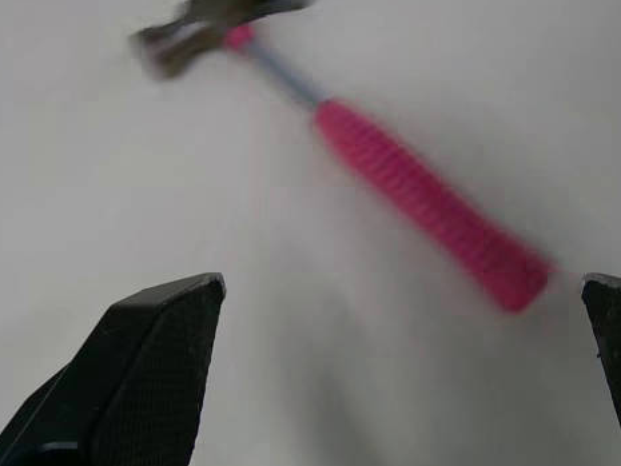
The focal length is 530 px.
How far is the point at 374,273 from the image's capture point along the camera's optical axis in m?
0.172

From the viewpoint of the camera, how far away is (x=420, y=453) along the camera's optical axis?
142 mm

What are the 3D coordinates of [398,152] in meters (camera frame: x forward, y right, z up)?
(0.180, 0.031, 0.028)

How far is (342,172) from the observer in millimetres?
189

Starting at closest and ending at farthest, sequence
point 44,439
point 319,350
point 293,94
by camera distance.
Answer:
point 44,439
point 319,350
point 293,94

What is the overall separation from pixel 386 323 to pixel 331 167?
0.201 ft

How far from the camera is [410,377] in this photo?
15.4 cm

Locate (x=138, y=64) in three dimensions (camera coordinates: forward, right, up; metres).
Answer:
(0.225, -0.071, 0.069)

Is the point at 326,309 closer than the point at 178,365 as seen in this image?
No

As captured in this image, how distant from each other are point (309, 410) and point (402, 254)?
5.9cm

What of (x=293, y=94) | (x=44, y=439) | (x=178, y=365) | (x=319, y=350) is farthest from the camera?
(x=293, y=94)

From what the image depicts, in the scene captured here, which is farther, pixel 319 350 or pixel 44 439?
pixel 319 350

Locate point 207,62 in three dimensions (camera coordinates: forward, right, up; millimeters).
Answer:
(222, -42, 70)

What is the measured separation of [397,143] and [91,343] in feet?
0.444

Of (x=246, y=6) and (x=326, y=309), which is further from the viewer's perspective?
(x=246, y=6)

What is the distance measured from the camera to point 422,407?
0.489ft

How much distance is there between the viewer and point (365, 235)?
178 mm

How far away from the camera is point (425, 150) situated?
19.4cm

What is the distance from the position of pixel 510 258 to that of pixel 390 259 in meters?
0.039

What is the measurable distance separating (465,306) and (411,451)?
0.048 m

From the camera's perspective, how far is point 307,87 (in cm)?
21.2

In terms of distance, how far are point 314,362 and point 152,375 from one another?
0.302ft

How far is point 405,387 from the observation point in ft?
0.500
